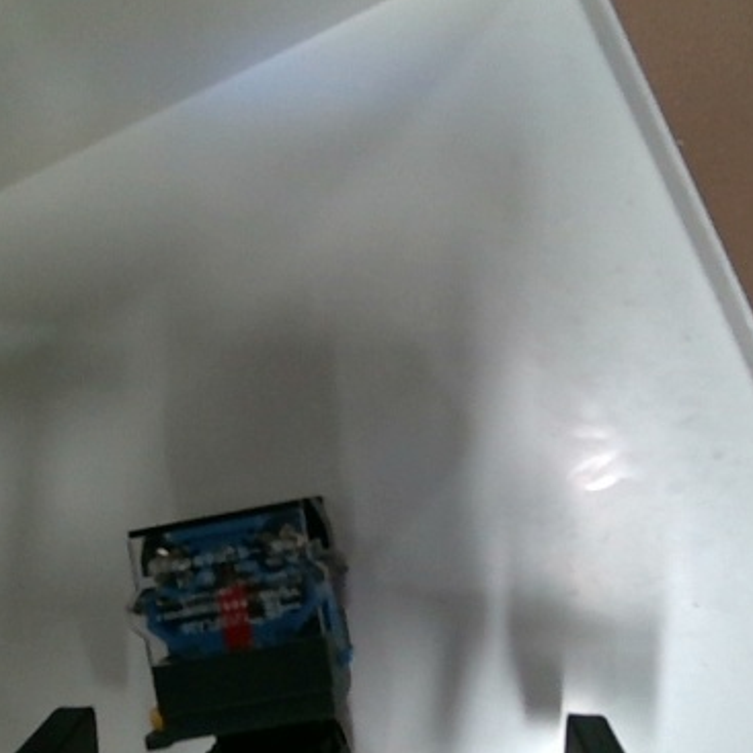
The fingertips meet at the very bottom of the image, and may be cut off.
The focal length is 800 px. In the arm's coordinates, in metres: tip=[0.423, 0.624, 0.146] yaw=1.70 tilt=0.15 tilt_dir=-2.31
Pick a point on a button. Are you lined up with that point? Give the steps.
Button: pixel (247, 721)
Going straight down, the gripper lands at: (338, 733)
Error right in the picture ≈ -0.012 m
Error up in the picture ≈ 0.012 m
Picture right, in the arm's axes = (cos(yaw), sin(yaw)) = (cos(1.70), sin(1.70)) = (-0.129, 0.992)
Picture up, in the arm's axes = (-sin(yaw), cos(yaw)) = (-0.992, -0.129)
Move = error right × picture right + error up × picture up = -0.012 × (-0.129, 0.992) + 0.012 × (-0.992, -0.129) = (-0.010, -0.013) m
Target = tip + move = (0.423, 0.624) + (-0.010, -0.013) = (0.413, 0.611) m
Distance to move = √((-0.010)² + (-0.013)²) = 0.016 m
Lined up (within 0.02 m)? 0.016 < 0.02, so yes
